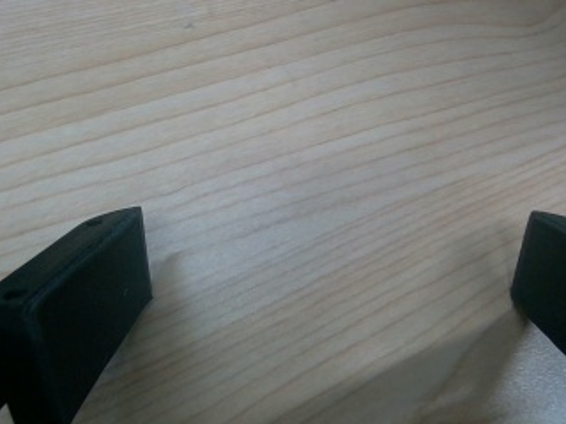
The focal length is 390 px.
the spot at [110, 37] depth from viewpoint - 14.0 cm.
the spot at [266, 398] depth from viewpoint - 9.0 cm.
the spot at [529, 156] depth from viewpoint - 11.4 cm.
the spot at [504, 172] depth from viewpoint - 11.2 cm.
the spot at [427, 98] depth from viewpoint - 12.4 cm.
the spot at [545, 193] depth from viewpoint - 10.9 cm.
